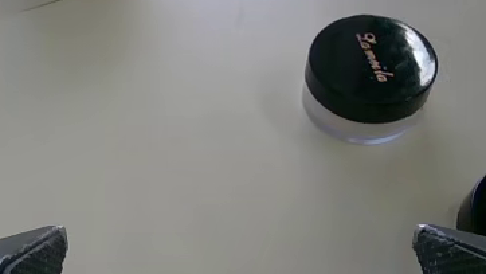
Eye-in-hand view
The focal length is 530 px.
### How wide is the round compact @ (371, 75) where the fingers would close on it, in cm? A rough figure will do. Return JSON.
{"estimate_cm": 5}

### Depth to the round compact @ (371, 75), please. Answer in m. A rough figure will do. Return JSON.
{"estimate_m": 0.21}

